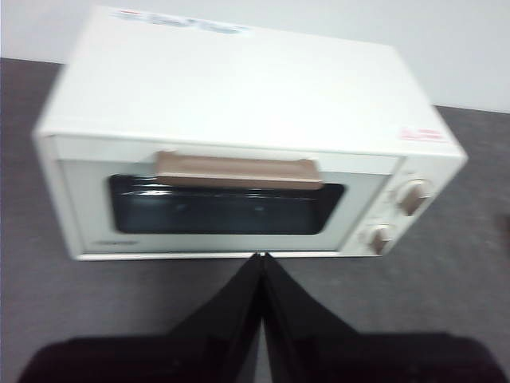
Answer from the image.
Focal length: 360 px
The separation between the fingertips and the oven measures 18.5 centimeters.
